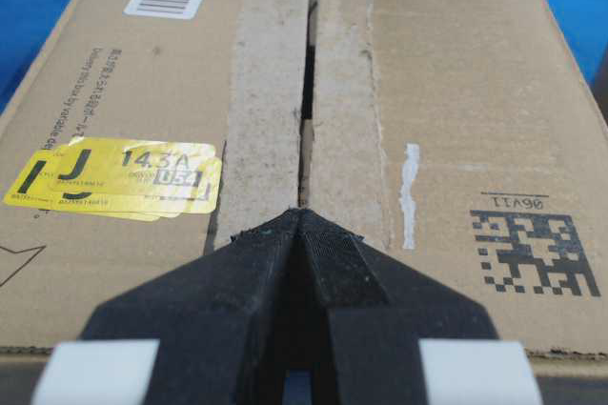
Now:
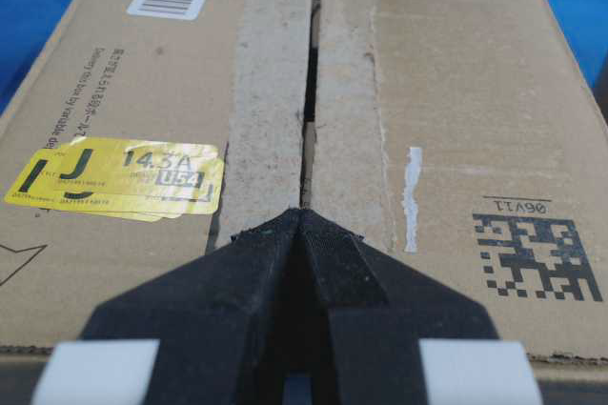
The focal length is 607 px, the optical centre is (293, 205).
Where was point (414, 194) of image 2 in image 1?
[411, 192]
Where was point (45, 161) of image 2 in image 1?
[43, 162]
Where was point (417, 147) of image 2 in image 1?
[415, 144]
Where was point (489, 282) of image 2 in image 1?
[487, 278]
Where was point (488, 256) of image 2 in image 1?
[485, 253]
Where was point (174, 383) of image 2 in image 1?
on the gripper
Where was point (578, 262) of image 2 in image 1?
[576, 257]
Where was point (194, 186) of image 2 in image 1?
[193, 185]
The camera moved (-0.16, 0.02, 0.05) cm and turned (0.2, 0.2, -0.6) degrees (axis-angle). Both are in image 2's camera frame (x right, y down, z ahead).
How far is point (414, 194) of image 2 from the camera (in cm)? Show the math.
Match in image 1: (411, 192)
Lens distortion: small
Corrected for the turn = (411, 192) rotated by (-0.2, -0.2, 0.6) degrees = (409, 195)
Disparity in x = 409 − 414 = -5 px, too small to triangulate
Depth ≈ 17.0 cm
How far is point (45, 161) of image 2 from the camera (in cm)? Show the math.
Match in image 1: (43, 162)
Lens distortion: small
Corrected for the turn = (43, 162) rotated by (-0.2, -0.2, 0.6) degrees = (41, 161)
Disparity in x = 41 − 45 = -4 px, too small to triangulate
Depth ≈ 16.0 cm
